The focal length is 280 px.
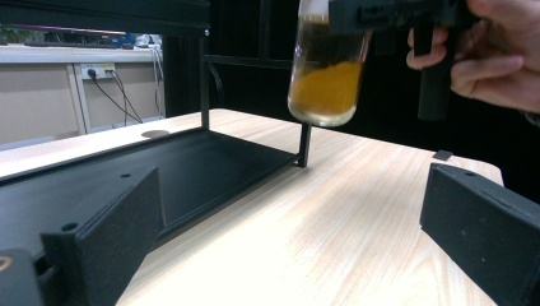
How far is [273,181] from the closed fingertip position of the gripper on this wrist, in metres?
0.201

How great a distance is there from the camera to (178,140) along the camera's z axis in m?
0.400

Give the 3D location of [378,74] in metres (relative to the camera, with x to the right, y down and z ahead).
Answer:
(0.419, -0.296, 1.045)

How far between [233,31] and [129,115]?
0.802 meters

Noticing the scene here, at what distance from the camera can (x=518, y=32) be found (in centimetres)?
23.6

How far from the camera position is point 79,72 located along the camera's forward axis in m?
1.379

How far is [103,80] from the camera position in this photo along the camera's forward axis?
4.836ft

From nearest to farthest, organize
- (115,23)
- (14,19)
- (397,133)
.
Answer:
(14,19)
(115,23)
(397,133)

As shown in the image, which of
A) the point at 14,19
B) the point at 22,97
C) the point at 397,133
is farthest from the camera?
the point at 22,97

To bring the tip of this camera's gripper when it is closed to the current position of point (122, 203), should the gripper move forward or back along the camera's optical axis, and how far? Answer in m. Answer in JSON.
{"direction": "back", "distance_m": 0.040}

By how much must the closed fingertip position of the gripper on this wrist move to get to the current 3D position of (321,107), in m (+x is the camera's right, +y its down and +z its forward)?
(0.030, -0.041, 0.100)

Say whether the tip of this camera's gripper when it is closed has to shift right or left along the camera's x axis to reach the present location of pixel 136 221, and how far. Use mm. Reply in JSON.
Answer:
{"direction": "left", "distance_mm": 48}

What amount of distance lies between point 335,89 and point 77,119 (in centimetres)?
162.0

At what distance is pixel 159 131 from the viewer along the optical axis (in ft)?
1.573

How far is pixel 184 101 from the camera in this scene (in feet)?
4.722

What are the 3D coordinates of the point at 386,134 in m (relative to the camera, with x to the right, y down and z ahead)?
(0.461, -0.071, 1.076)

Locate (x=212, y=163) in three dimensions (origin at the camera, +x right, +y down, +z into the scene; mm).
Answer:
(-67, 13, 328)

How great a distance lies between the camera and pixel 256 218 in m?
0.241

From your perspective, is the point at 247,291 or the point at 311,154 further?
the point at 311,154

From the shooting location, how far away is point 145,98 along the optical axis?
1684 millimetres

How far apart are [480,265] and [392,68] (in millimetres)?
1081

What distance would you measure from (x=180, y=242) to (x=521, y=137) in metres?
1.097

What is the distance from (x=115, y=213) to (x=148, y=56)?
1789 millimetres

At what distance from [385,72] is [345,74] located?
944mm

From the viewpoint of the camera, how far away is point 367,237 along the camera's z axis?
223 millimetres

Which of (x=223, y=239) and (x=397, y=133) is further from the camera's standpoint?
(x=397, y=133)

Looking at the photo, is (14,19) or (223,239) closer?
(223,239)
